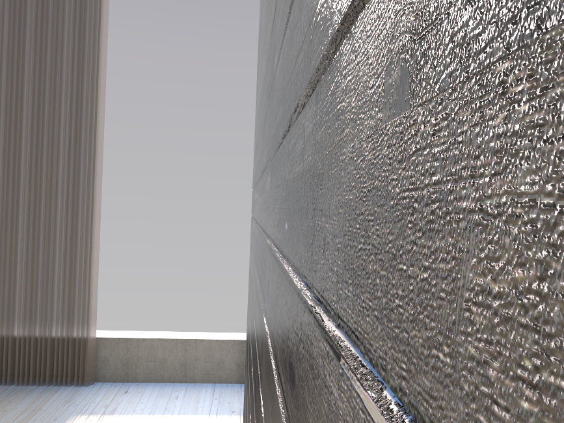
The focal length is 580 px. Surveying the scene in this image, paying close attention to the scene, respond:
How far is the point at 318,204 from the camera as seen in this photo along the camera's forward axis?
0.31m

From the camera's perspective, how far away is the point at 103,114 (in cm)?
333

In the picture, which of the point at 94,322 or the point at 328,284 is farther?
the point at 94,322

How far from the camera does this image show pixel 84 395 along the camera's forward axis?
3.14m

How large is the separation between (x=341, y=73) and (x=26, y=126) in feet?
11.0

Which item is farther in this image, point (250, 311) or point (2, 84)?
point (2, 84)

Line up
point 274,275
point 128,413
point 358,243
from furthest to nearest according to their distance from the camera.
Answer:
point 128,413
point 274,275
point 358,243

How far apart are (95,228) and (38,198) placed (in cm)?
35

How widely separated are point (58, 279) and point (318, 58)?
3.24 metres

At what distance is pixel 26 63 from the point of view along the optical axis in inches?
129

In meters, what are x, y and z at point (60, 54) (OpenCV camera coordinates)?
(-1.24, -0.88, 3.27)

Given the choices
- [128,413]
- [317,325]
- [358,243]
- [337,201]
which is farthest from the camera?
[128,413]

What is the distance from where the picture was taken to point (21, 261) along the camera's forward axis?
10.7 feet

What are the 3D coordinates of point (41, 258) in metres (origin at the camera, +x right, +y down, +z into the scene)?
(-1.35, 0.26, 3.28)

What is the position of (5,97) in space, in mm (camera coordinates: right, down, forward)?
(-1531, -630, 3251)

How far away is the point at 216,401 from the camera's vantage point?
3111mm

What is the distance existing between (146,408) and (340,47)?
9.82 ft

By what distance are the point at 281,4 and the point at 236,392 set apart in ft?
9.26

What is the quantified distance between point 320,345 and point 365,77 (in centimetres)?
14

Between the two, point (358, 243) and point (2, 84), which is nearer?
point (358, 243)

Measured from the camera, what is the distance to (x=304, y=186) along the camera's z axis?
383mm

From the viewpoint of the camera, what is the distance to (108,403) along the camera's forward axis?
3.03m

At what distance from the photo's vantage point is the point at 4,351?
3268 mm
